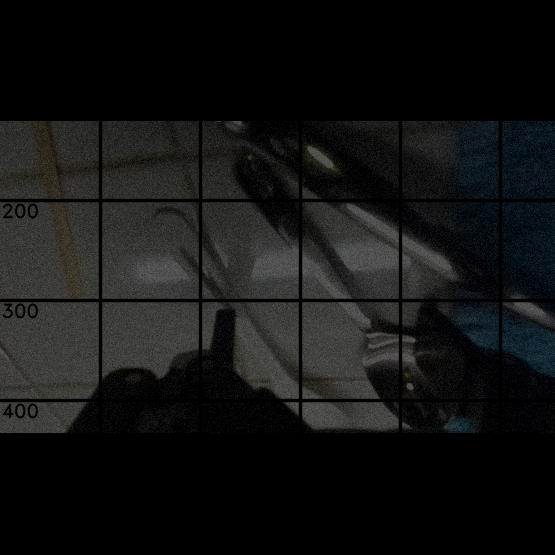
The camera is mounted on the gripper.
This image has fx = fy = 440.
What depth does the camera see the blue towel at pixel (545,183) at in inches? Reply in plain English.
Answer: That's 4.9 in.
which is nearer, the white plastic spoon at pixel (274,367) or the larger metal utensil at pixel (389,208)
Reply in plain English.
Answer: The larger metal utensil is nearer the lens.
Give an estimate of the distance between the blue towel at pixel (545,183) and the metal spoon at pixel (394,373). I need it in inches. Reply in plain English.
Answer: Straight line: 3.4 in.
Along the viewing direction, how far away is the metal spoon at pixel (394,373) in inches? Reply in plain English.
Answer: Its depth is about 7.0 in.
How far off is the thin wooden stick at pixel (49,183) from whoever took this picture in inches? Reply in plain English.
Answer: It's roughly 5.4 in from the lens.
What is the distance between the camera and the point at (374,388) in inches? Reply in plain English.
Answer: Its depth is about 7.3 in.
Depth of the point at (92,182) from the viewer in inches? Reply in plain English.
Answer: 5.4 in, roughly.
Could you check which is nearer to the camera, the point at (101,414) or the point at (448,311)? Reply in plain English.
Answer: I'd say the point at (101,414).
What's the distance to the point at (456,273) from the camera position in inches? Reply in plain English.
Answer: It's about 5.6 in away.
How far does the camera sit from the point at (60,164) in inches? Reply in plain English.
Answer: 5.2 in or so.
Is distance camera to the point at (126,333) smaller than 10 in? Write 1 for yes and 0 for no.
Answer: 1
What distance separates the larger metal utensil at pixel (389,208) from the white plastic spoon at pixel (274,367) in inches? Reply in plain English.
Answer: Roughly 3.6 in in a straight line.
